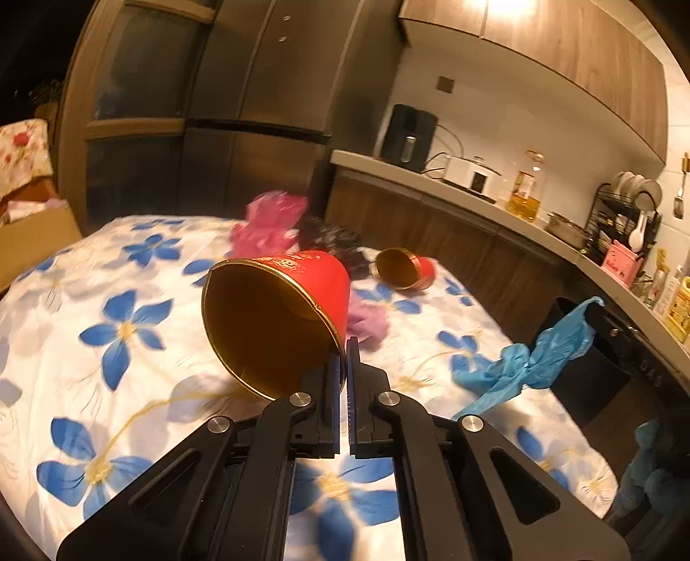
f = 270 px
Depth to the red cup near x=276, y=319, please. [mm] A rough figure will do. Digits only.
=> 168
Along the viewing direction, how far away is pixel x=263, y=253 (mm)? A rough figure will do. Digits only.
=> 301
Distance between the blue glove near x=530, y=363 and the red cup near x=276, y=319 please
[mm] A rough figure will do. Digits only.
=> 205
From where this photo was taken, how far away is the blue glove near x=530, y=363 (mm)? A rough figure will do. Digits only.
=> 175
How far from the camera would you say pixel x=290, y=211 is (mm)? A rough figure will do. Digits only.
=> 352
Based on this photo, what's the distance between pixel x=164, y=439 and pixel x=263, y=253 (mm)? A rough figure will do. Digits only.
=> 229
